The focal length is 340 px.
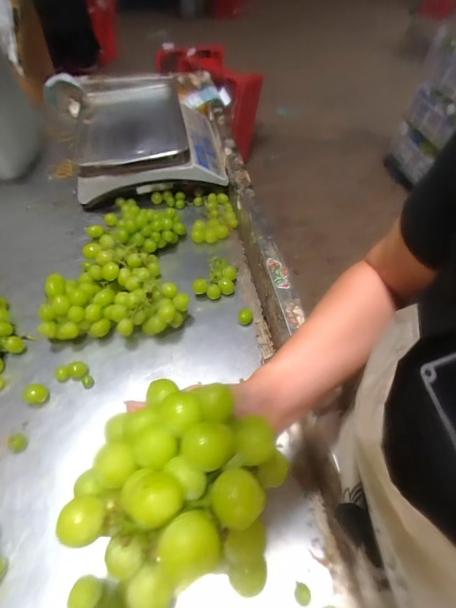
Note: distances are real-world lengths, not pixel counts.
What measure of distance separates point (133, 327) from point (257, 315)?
209 mm

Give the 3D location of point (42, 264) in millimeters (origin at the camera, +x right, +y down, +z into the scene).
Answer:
(-353, -76, 640)

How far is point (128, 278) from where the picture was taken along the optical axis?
0.573 metres

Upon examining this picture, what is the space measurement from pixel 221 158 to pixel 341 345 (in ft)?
1.976

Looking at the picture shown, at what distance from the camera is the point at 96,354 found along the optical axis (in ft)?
1.784

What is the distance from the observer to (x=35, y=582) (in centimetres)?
36.7

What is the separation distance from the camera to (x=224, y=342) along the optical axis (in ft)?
1.826

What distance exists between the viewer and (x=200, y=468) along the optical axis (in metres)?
0.186

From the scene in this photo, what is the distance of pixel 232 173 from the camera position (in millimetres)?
708

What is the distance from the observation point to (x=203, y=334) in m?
0.563

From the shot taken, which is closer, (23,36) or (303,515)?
(303,515)

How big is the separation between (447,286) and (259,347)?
1.238 ft

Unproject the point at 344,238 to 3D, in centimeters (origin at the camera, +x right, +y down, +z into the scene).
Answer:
(70.6, -39.7, 203.0)

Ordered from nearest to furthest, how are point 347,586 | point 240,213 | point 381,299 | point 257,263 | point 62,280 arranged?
point 381,299 < point 347,586 < point 62,280 < point 257,263 < point 240,213

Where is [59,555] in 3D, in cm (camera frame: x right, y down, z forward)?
(-19.1, 28.5, 38.0)

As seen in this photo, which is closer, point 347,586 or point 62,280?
point 347,586

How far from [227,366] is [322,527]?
0.239 metres

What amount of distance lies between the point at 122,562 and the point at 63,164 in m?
0.780

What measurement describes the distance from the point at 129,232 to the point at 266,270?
254mm

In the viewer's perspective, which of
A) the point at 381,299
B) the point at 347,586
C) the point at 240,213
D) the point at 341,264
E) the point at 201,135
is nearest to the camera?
the point at 381,299

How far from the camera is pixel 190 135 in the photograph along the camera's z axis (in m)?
0.759

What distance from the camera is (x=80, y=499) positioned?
188mm
